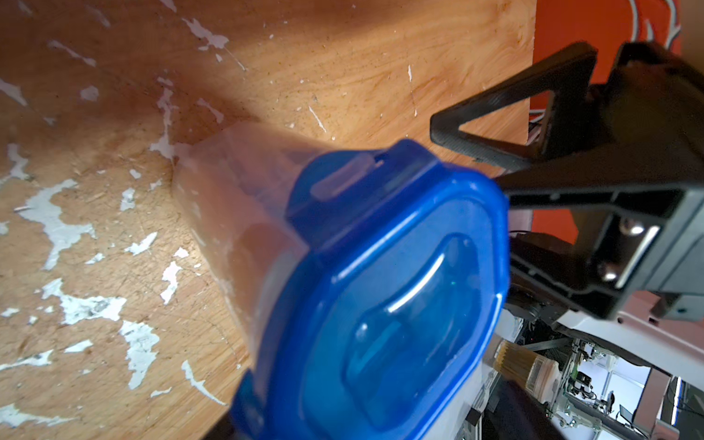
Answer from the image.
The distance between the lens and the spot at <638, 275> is 10.2 cm.
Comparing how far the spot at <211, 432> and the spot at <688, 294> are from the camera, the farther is the spot at <688, 294>.
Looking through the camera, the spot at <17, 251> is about 14.1 cm away.
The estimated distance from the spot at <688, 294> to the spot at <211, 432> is 16.4 cm.
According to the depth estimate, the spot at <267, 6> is 17.8 cm from the camera.
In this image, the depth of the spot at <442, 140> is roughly 17.9 cm.
